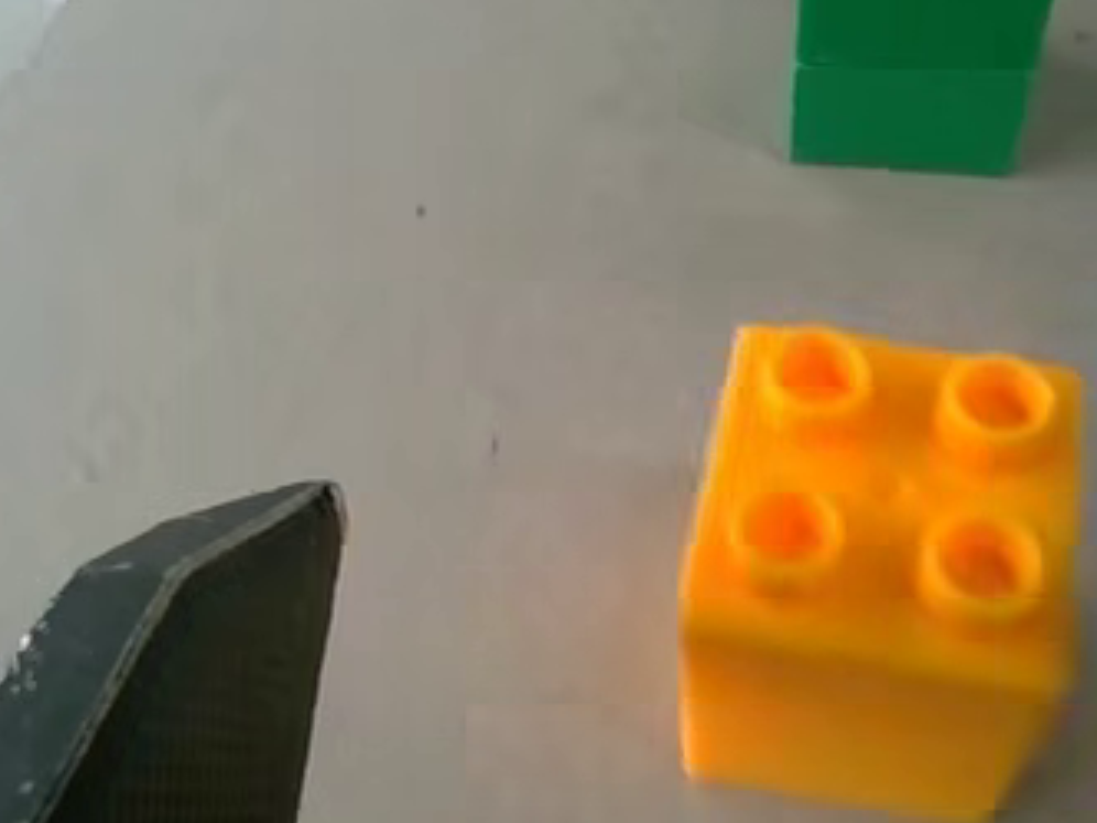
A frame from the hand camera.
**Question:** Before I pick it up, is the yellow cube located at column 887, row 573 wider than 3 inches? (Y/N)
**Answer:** N.

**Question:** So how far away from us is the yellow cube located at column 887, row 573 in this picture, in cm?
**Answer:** 10.3 centimeters.

